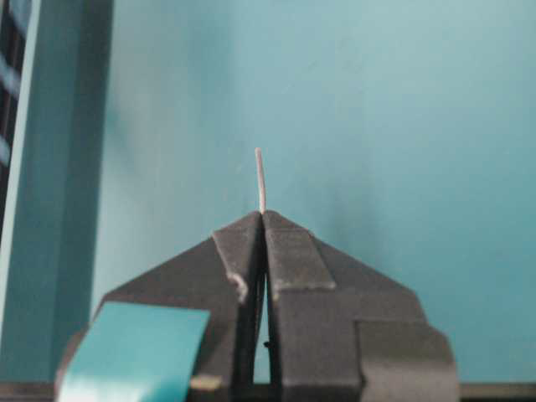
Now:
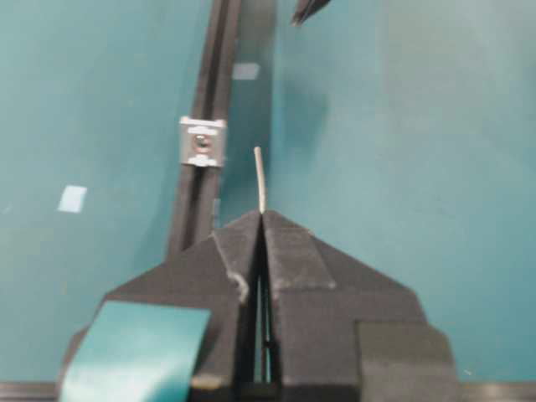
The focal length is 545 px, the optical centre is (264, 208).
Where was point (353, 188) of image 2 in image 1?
[222, 48]
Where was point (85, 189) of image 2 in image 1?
out of view
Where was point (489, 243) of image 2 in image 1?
[407, 104]
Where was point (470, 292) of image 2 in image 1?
[369, 185]
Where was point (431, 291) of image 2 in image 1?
[316, 190]
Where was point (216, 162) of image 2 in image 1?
out of view
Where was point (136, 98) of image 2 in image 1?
out of view
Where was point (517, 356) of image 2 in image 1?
[422, 268]
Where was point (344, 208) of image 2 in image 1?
[208, 84]
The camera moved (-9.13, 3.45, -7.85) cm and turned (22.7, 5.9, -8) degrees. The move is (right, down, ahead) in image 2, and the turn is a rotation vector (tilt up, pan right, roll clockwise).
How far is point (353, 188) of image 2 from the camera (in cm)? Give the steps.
In image 1: (222, 48)
Lens distortion: small
With the camera's turn undone = (222, 48) rotated by (-22.7, -5.9, 8) degrees = (174, 259)
Parallax in x = 174 − 353 = -179 px
Pixels from centre = 174 − 264 = -90 px
Depth = (focal length × move right − pixels from centre × move ahead) ÷ parallax = (545 × (-9.13) − (-90) × (-7.85)) ÷ (-179) = (-4975.85 − 706.5) ÷ (-179) = -5682.35 ÷ (-179) = 31.7 cm
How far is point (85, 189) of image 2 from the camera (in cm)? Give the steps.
In image 1: out of view, so can't triangulate
Estimated depth ≈ 29.3 cm
